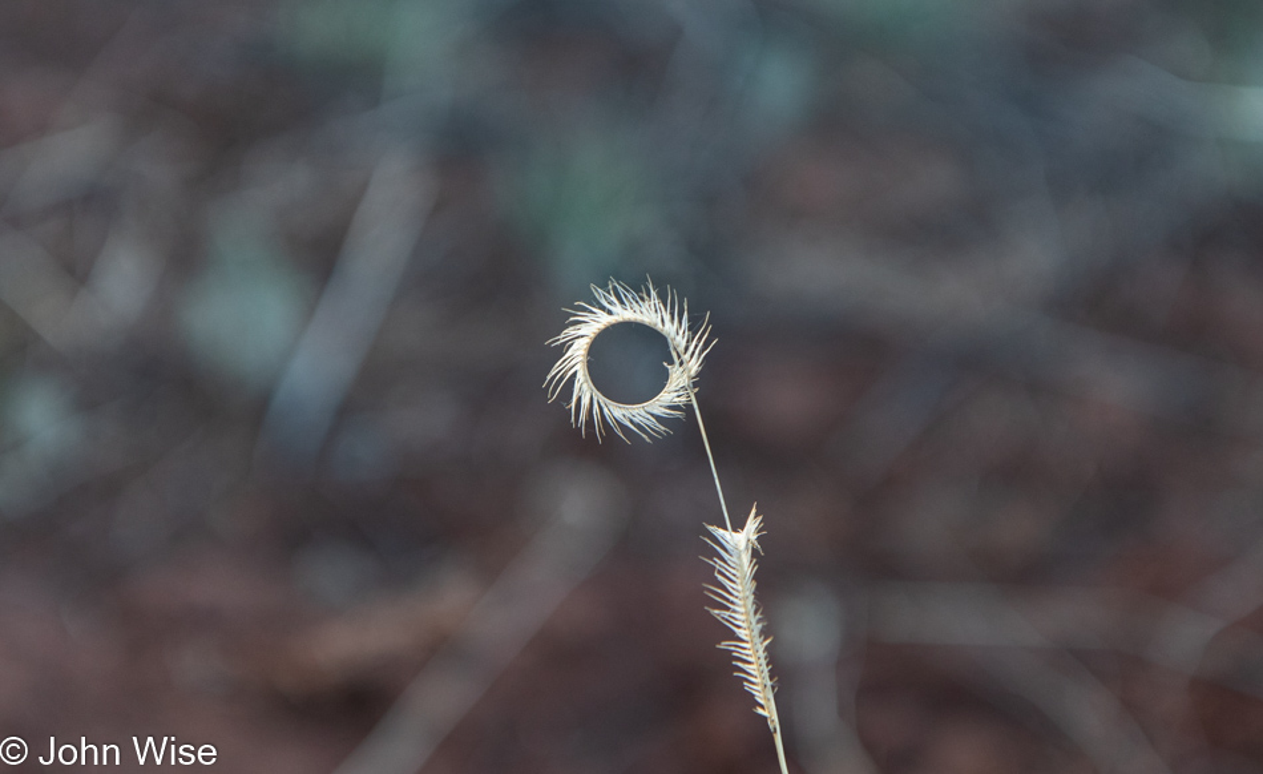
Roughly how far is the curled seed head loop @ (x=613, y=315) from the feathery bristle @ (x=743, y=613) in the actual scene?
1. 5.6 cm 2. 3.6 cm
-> 2.
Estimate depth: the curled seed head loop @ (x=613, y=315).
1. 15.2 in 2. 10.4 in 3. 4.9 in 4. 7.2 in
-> 3.
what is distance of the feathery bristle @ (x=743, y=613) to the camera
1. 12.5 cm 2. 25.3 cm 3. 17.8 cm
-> 1.
